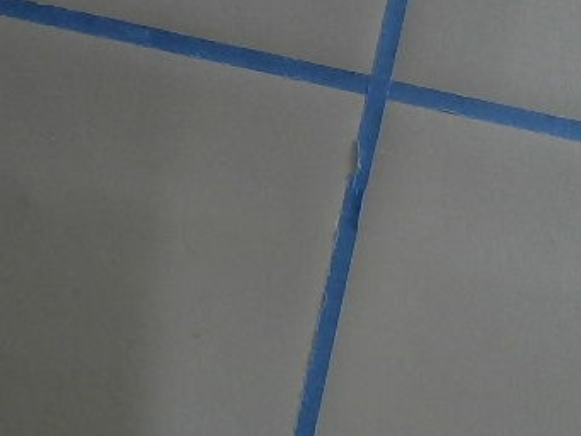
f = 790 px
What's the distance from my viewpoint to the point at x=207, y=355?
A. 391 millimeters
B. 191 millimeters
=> A.
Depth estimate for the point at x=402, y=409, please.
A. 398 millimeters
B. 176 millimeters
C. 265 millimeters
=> A.
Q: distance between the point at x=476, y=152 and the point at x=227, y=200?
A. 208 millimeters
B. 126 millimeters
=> B.
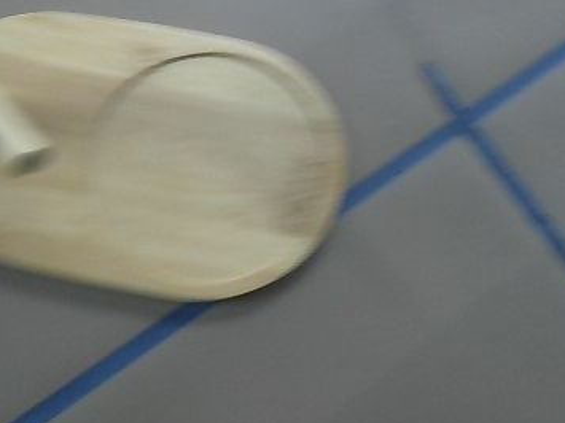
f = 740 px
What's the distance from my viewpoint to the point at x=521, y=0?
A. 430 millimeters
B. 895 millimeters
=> A.
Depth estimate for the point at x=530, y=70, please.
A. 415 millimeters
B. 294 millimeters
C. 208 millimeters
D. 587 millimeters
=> A.
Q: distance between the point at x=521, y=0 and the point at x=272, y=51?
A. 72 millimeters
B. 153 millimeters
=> B.
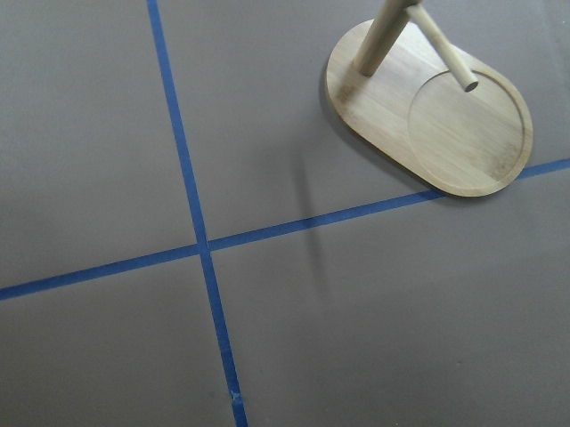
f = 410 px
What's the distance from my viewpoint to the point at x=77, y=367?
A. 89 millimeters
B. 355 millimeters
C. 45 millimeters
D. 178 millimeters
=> B.
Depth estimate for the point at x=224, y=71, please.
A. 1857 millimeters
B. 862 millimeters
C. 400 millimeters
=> C.
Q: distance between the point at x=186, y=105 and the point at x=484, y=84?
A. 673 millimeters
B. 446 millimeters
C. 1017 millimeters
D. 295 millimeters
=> D.
